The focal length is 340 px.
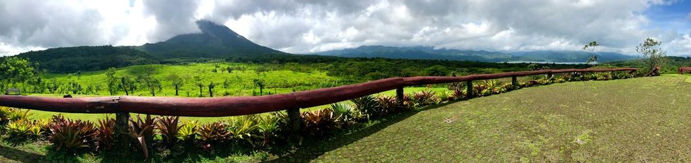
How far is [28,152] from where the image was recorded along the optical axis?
4.16 m

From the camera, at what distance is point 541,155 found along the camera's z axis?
4117mm

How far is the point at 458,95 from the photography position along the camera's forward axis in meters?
8.78

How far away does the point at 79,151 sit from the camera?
13.7 feet

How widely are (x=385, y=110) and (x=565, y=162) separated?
10.3 feet

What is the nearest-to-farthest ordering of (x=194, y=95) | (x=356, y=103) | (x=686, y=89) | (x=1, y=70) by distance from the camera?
(x=356, y=103) → (x=686, y=89) → (x=1, y=70) → (x=194, y=95)

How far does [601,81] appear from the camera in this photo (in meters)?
14.9

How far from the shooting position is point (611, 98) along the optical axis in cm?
861

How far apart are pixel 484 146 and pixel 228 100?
132 inches

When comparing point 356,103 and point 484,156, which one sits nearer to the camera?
point 484,156

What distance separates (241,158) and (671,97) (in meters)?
10.7

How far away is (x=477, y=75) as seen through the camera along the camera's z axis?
9.40m

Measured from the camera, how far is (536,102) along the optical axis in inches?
304

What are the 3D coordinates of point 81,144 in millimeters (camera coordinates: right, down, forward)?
(-3275, 783, 4137)

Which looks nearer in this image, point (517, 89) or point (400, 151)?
point (400, 151)

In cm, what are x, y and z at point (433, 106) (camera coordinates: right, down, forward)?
(196, 55, 757)

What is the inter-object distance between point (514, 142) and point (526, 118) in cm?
160

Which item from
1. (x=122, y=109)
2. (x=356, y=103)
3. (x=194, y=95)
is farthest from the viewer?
(x=194, y=95)

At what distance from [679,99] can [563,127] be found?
5.61m

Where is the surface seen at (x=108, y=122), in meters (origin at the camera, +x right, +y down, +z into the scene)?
(-3.01, 0.52, 4.23)

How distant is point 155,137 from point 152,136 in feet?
0.87

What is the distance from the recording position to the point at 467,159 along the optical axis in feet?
13.3

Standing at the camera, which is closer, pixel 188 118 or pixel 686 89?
pixel 188 118
